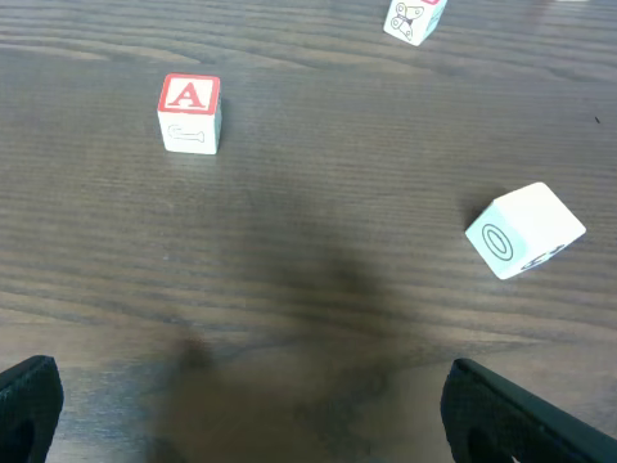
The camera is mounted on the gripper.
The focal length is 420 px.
Which way does the block at pixel x=526, y=226 have to go in the picture to reach the cube at pixel x=413, y=18? Up or down?
a) down
b) up
Answer: b) up
Going by the image alone, is the block at pixel x=526, y=226 on the right or the left of the cube at pixel x=413, y=18?
a) left
b) right
Answer: b) right
In camera depth, does carrying the cube at pixel x=413, y=18 to the block at pixel x=526, y=226 take it farther from the lens or closer to the lens?
a) closer
b) farther
Answer: a) closer
